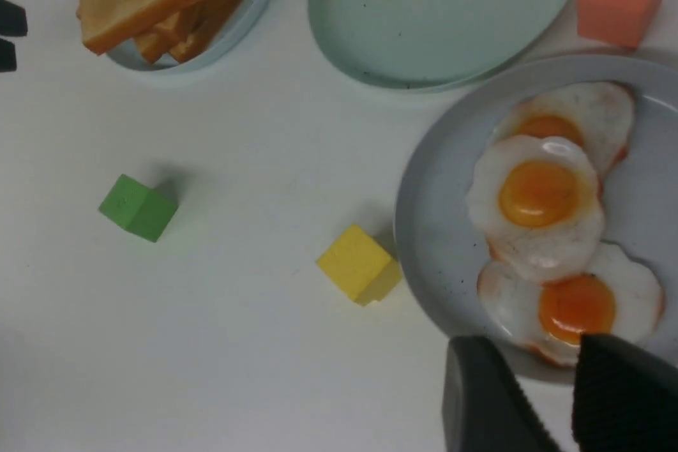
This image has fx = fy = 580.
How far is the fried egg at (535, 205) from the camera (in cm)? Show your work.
Real size ≈ 8.8 cm
Edge pixels: (519, 135), (553, 279)
Apparent size = √((553 − 519)² + (279 − 135)²) = 148 px
Distance = focal length × real size / apparent size = 580 × 8.8 / 148 = 34.5 cm
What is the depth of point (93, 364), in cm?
45.6
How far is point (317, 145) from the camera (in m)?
0.42
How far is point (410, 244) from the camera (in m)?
0.36
